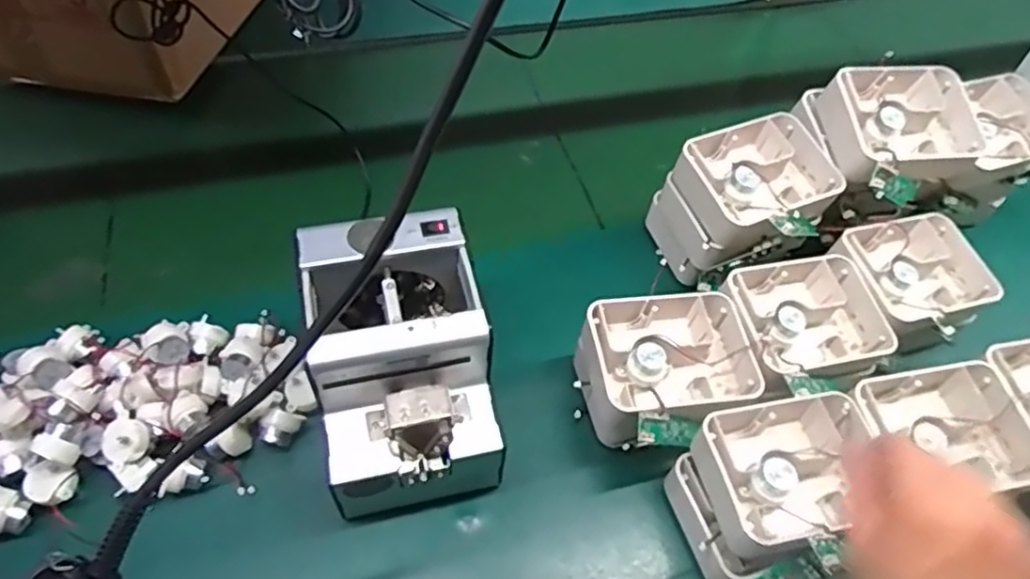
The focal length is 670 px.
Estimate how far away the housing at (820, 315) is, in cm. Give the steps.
Edges: (721, 286), (896, 349)
True span ≈ 16.2 cm
Apparent span = √((896 - 721)² + (349 - 286)²) = 186 px
Distance from the camera = focal length × true span / apparent span = 670 × 16.2 / 186 = 58.4 cm
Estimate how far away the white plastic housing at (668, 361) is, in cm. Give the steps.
Edges: (575, 372), (762, 372)
True span ≈ 15.9 cm
Apparent span = 762 - 575 = 187 px
Distance from the camera = focal length × true span / apparent span = 670 × 15.9 / 187 = 57.0 cm
